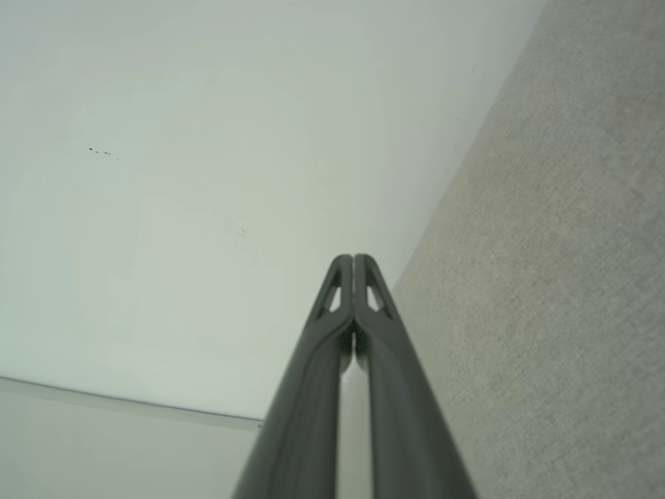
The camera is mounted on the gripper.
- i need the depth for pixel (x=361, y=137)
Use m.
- 0.557m
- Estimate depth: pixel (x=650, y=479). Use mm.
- 125mm
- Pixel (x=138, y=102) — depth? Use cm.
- 52.1cm
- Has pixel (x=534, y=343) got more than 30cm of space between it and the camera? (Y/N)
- N
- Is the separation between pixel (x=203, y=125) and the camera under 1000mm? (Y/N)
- Y
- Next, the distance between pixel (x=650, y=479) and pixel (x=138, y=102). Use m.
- 0.638m
